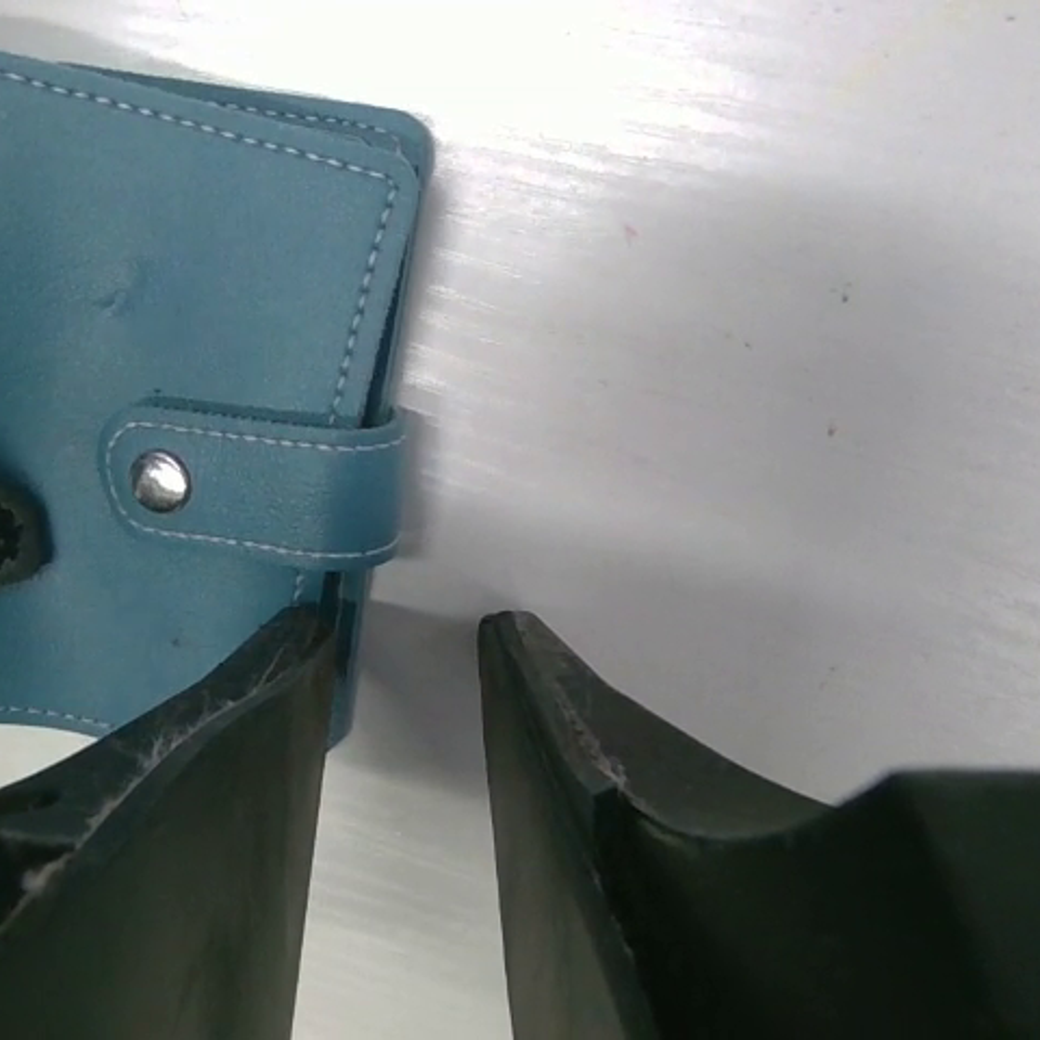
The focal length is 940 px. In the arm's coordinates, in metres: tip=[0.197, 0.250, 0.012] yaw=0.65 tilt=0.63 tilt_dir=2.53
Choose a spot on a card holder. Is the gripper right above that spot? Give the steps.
Card holder: pixel (154, 228)
Where the gripper would land: (411, 618)
Offset right in the picture ~ -0.034 m
Offset up in the picture ~ 0.061 m
Picture right, in the arm's axes = (cos(yaw), sin(yaw)) = (cos(0.65), sin(0.65)) = (0.796, 0.605)
Picture up, in the arm's axes = (-sin(yaw), cos(yaw)) = (-0.605, 0.796)
Move = offset right * picture right + offset up * picture up = -0.034 * (0.796, 0.605) + 0.061 * (-0.605, 0.796) = (-0.064, 0.028) m
Target = tip + move = (0.197, 0.250) + (-0.064, 0.028) = (0.133, 0.278) m
Distance to move = sqrt((-0.064)**2 + 0.028**2) = 0.070 m
Lined up (within 0.02 m)? 0.070 >= 0.02, so no
